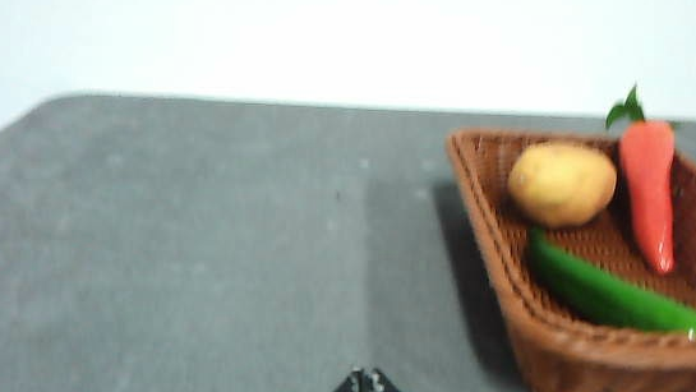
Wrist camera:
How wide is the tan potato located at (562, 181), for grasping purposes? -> roughly 7.9 cm
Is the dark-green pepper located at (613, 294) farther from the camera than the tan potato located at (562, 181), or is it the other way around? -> The more distant is the tan potato.
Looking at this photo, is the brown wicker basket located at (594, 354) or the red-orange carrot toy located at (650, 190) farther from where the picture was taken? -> The red-orange carrot toy, by depth.
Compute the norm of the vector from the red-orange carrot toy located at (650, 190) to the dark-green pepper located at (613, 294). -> It comes to 14.1 cm.
